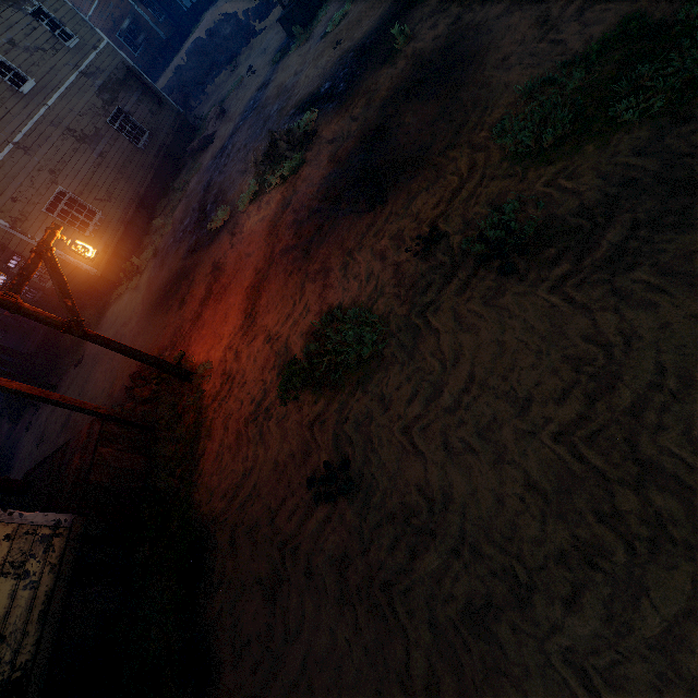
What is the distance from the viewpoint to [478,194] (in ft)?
14.5

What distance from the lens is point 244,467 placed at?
4.94m

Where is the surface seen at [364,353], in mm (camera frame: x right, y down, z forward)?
(199, 62, 4395)

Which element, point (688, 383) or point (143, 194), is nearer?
point (688, 383)

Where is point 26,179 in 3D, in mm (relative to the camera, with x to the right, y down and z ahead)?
(-11846, -6234, 12828)

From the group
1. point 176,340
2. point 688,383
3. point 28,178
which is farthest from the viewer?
point 28,178

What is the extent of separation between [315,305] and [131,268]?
11328mm

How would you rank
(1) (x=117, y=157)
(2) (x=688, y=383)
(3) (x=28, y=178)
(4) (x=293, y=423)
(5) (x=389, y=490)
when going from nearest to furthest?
(2) (x=688, y=383)
(5) (x=389, y=490)
(4) (x=293, y=423)
(3) (x=28, y=178)
(1) (x=117, y=157)

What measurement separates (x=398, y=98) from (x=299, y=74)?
23.2 ft

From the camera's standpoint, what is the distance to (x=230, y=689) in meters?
3.58

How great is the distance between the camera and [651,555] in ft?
7.22

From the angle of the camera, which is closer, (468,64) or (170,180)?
(468,64)

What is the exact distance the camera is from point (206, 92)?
23.0 m

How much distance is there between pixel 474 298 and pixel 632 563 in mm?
2523

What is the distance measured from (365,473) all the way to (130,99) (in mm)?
22151

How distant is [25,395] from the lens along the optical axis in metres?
5.50

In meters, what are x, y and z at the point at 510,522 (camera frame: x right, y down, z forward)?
(1.27, 1.36, 2.73)

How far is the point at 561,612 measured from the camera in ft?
7.62

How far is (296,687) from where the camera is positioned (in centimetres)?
319

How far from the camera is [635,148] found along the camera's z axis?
3.43 metres

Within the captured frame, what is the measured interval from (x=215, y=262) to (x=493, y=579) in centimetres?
897

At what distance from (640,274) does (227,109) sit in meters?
20.3

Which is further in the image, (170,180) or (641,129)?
(170,180)
